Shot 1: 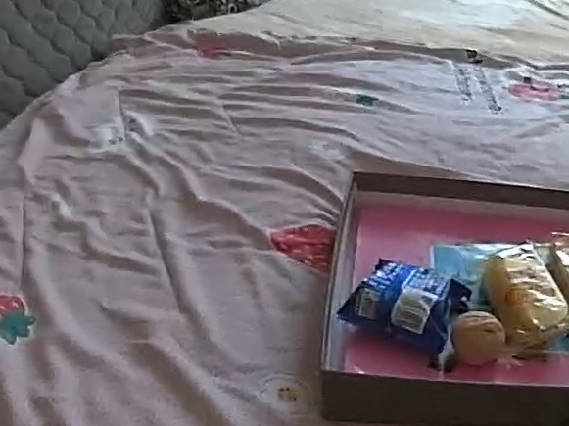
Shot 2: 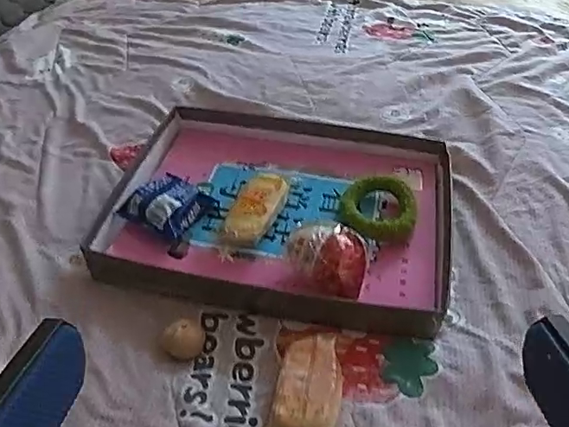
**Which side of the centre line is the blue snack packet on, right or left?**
left

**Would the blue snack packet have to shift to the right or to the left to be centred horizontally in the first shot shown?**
left

